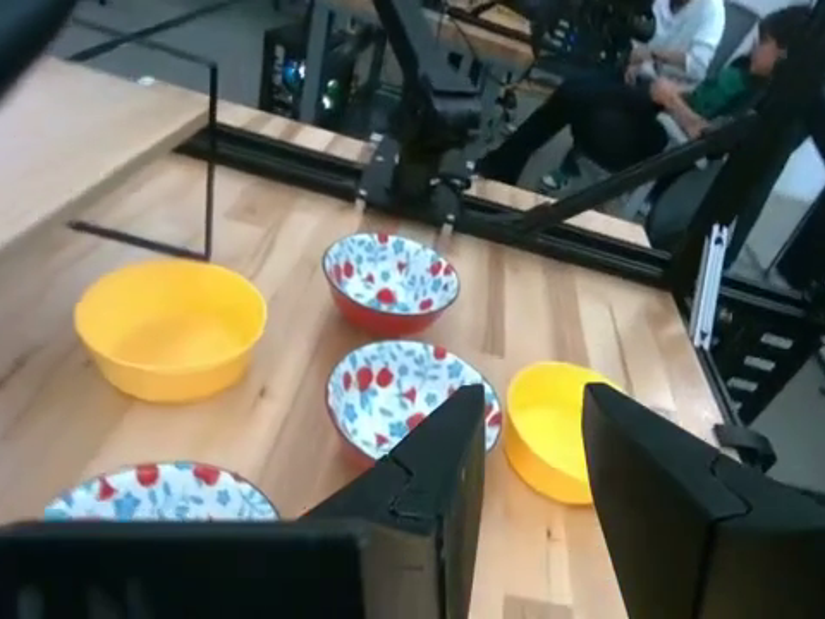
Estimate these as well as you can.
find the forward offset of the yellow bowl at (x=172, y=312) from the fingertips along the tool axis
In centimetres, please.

~31.2 cm

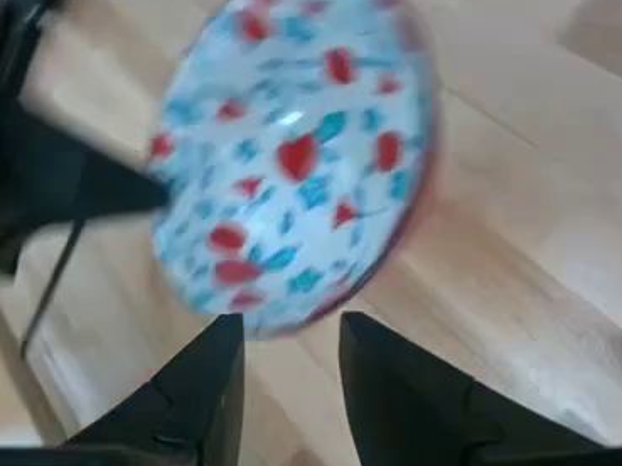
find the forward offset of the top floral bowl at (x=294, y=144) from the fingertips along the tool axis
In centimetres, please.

~12.1 cm

